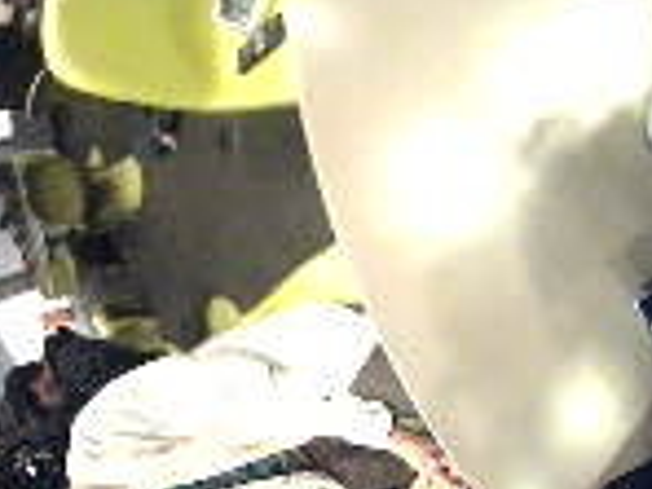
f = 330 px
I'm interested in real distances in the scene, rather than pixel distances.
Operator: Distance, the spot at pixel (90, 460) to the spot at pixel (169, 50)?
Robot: 846 mm
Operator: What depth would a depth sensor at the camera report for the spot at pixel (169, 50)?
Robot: 661 mm
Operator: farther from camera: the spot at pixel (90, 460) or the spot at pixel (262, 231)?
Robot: the spot at pixel (262, 231)
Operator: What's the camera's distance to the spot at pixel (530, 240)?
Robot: 146 mm
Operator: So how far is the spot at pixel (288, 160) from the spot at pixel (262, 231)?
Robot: 359 mm
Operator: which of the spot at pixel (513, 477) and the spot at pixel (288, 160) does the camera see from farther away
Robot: the spot at pixel (288, 160)
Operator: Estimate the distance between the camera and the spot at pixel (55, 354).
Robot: 1069 mm
